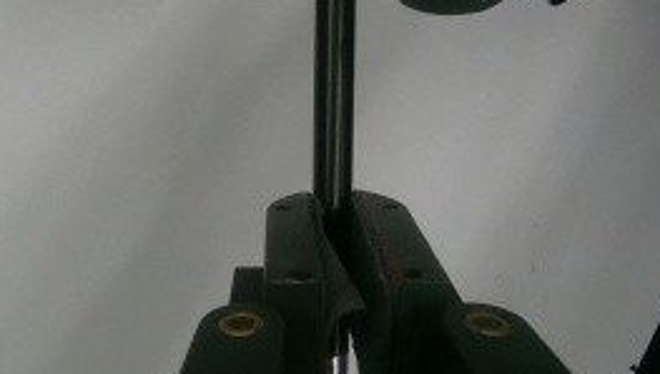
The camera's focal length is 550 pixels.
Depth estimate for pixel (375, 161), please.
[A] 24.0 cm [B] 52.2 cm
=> A
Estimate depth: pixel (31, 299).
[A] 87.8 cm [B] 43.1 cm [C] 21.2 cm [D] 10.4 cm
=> C
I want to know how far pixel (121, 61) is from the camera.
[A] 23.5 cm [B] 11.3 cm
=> A
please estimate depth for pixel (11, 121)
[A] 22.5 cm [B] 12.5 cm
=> A
